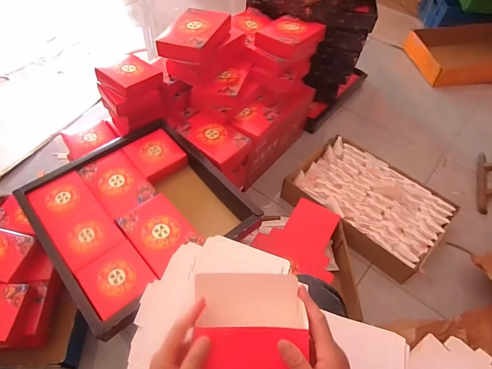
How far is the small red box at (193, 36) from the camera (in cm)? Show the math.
Edge pixels: (170, 60), (219, 11)
Physical span ≈ 18.1 cm
Apparent span = √((219 − 170)² + (60 − 11)²) = 69 px
Focal length ≈ 320 px
Depth = focal length × physical span ÷ apparent span = 320 × 18.1 ÷ 69 = 83.9 cm
